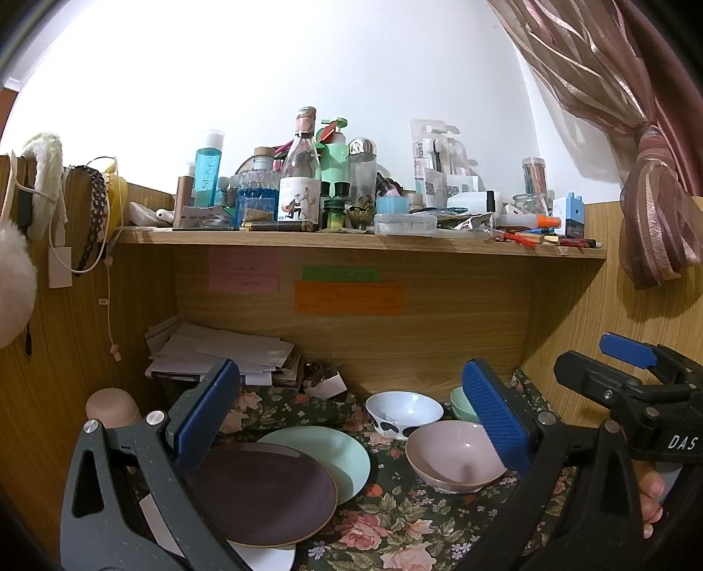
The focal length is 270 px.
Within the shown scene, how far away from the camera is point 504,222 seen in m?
0.341

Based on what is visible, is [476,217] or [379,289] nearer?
[476,217]

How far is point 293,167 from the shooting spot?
29.6 cm

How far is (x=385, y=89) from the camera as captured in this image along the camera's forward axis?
1.512 feet

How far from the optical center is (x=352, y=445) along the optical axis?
377 millimetres

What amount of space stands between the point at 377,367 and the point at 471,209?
0.349 metres

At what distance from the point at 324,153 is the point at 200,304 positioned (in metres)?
0.375

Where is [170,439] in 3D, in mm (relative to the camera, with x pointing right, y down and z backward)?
(-51, 44, -54)

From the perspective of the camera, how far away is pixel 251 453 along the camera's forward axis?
0.335 metres

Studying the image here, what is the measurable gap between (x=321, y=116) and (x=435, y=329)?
489mm

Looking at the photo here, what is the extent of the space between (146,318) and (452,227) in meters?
0.499

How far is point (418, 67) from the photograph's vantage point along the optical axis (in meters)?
0.453

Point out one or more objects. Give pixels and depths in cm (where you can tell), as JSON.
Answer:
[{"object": "dark purple plate", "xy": [259, 492], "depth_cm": 26.5}, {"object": "curtain", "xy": [655, 220]}, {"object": "mint bowl", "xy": [462, 402]}, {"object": "white plate", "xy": [268, 558]}, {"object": "pink bowl", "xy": [453, 457], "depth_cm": 34.1}, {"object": "mint plate", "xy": [343, 448], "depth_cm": 37.8}]

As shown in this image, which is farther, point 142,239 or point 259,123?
point 259,123

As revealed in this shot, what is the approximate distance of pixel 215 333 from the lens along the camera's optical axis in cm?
46.1

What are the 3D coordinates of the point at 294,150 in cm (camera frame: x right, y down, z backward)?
(-7.1, -16.6, -30.2)

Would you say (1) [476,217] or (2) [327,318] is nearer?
(1) [476,217]

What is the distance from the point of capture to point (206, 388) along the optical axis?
7.8 cm
